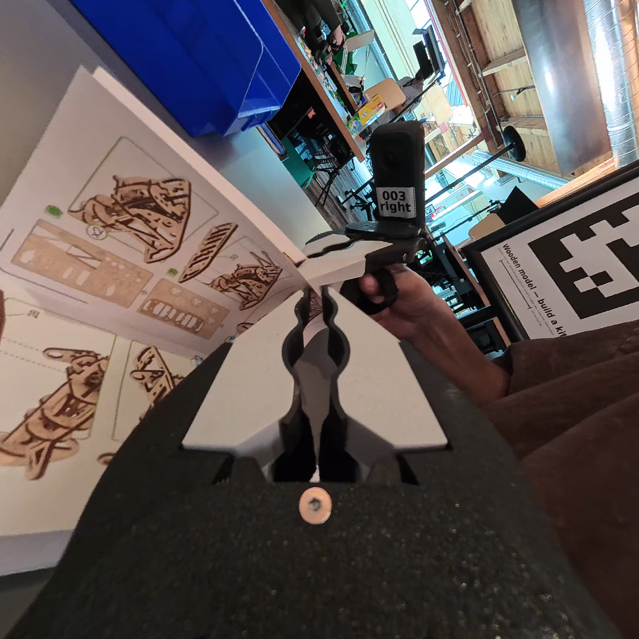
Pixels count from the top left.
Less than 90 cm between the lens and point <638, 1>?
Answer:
no
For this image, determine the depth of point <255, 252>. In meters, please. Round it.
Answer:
around 0.12 m
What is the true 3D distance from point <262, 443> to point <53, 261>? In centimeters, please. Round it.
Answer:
around 11 cm
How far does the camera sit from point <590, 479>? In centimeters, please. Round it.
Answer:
around 21 cm
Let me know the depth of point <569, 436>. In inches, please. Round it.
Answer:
around 10 in
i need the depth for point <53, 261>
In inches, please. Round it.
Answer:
around 4 in
